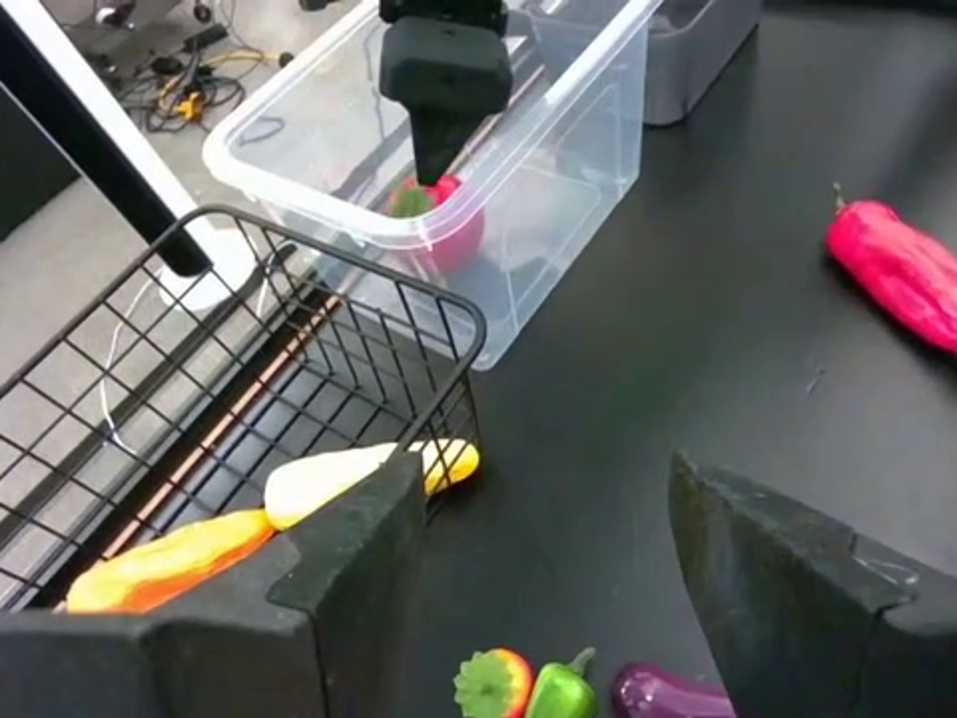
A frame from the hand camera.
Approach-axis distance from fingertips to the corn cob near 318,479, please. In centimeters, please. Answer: 21.6 centimeters.
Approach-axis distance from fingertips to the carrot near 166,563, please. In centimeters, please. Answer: 19.7 centimeters.
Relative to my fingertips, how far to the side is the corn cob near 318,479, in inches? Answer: 4.2 inches to the left.
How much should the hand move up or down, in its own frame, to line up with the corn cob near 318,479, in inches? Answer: 5.0 inches down.
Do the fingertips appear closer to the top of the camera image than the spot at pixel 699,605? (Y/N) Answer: Y.
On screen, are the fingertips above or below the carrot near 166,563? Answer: Above.
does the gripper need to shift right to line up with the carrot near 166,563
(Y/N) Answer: N.
